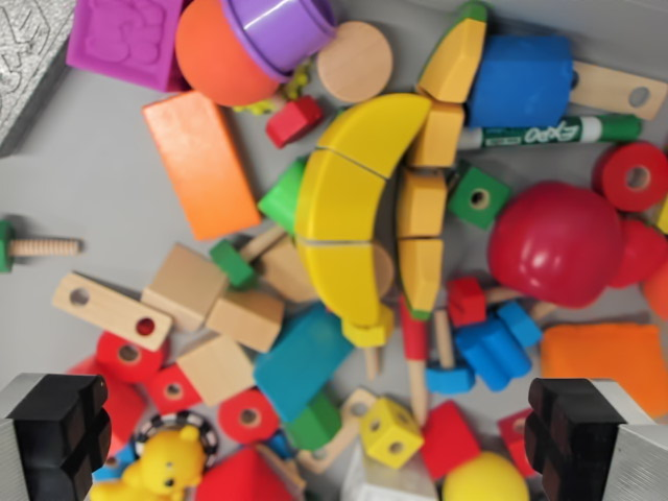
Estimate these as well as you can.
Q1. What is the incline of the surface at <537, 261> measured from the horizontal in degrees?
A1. 28

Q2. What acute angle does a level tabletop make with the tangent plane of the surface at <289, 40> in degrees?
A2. 39

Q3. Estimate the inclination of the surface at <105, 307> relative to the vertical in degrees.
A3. 70

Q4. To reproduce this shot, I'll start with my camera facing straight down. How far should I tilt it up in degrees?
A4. 16

